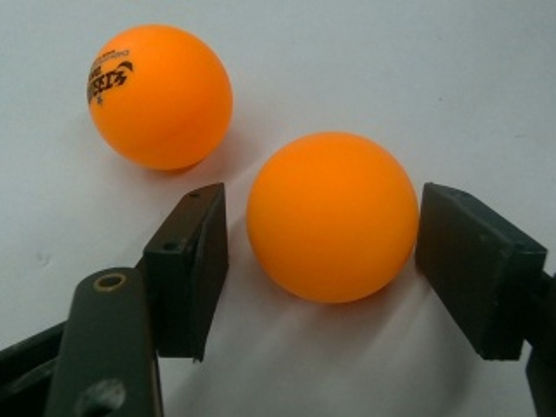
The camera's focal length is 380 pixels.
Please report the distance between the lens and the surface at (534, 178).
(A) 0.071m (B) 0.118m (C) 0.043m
B
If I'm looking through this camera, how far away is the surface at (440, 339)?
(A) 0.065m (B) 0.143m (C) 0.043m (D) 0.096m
D
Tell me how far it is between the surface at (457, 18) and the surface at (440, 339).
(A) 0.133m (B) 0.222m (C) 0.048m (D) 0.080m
A
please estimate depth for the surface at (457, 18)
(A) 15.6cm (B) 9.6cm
A
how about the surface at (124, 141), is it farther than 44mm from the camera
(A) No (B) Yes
B
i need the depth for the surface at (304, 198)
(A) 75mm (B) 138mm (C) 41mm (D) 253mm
A
